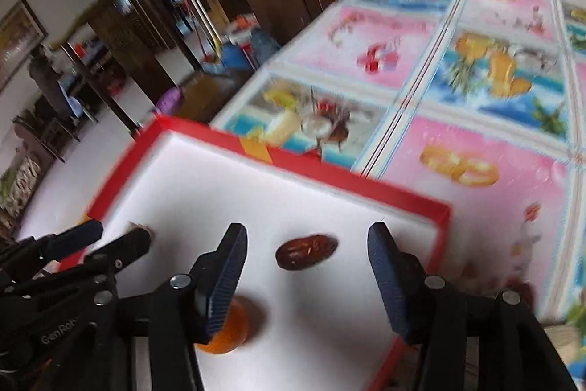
- Let me check the distance from the red-rimmed tray seen at (353,186) to the dark brown wrinkled date seen at (306,250).
- About 0.043 metres
- how long is the dark brown wrinkled date
- About 0.035 metres
